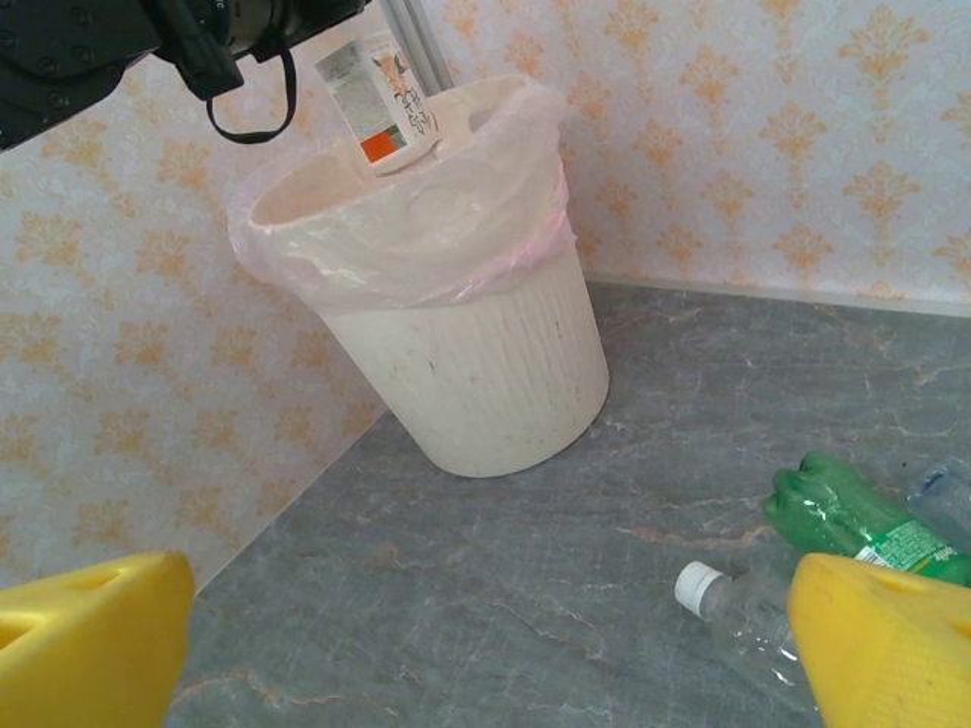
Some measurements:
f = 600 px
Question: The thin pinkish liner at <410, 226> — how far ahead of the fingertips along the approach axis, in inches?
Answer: Approx. 12.9 in.

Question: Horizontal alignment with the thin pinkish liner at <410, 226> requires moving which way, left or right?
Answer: left

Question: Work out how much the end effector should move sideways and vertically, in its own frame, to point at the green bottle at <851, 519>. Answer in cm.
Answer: It's 21.3 cm right and 16.5 cm down in the gripper's frame.

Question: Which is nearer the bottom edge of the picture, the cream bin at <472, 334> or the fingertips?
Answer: The fingertips are nearer the bottom of the picture than the cream bin at <472, 334>.

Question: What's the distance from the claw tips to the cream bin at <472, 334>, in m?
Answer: Approximately 0.376 m.

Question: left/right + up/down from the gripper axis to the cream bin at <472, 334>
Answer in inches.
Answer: Aligning the claw with the cream bin at <472, 334> in the tool frame takes 0.6 in left and 4.5 in down.

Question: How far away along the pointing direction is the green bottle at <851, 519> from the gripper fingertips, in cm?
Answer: Approx. 20.3 cm.

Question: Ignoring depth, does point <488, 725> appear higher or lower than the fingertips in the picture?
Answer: Point <488, 725> is lower in the picture.

